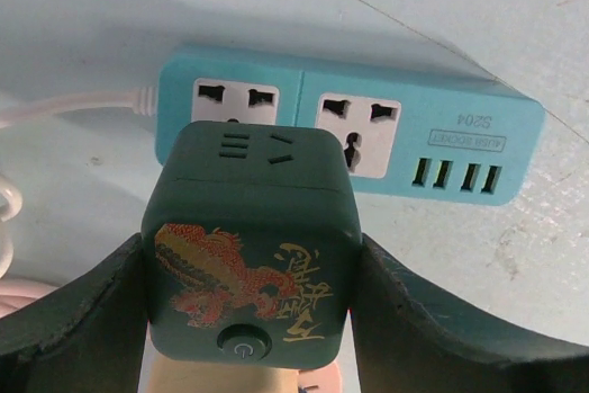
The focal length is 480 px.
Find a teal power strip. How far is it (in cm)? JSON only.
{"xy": [434, 131], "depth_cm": 19.7}
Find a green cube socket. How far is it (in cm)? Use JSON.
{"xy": [252, 237], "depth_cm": 11.8}
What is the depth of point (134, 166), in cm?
23.2
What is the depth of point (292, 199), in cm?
12.3
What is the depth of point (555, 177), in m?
0.240
